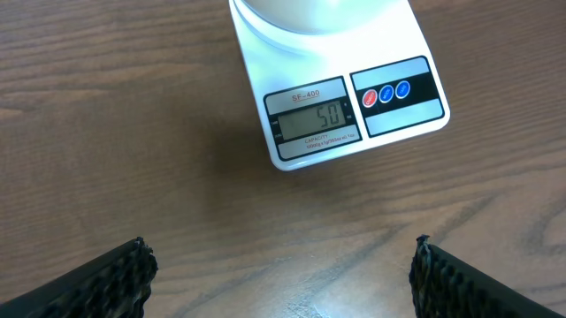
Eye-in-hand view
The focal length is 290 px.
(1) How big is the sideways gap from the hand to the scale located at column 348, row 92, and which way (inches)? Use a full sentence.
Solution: For the fingers to line up with the scale located at column 348, row 92, the hand should shift 2.0 inches to the right.
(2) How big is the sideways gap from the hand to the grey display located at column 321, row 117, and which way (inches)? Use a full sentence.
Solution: For the fingers to line up with the grey display located at column 321, row 117, the hand should shift 1.1 inches to the right.
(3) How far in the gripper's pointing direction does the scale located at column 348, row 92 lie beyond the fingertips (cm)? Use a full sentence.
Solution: In the gripper's forward direction, the gap from the tips to the scale located at column 348, row 92 measures 16.0 centimetres.
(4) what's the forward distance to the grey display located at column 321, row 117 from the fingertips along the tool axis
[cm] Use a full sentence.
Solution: The grey display located at column 321, row 117 lies ahead of the gripper tips, along the gripper axis, by 14.8 centimetres.
